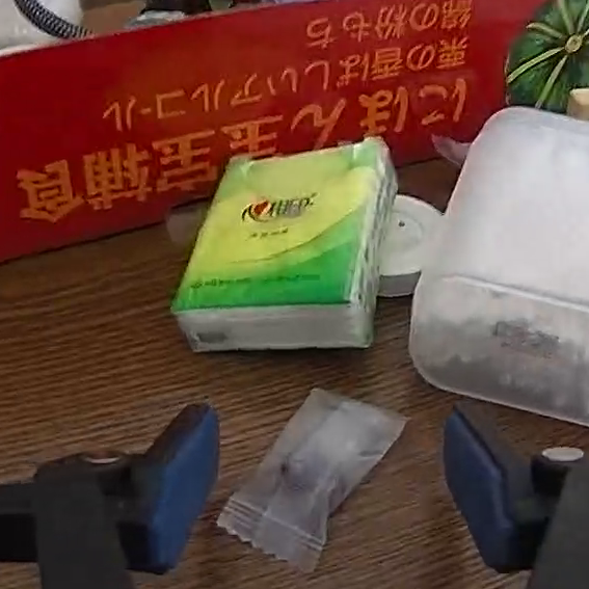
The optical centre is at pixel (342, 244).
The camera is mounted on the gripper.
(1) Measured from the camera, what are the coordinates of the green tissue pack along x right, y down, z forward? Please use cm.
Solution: (-1.2, 0.6, 19.7)
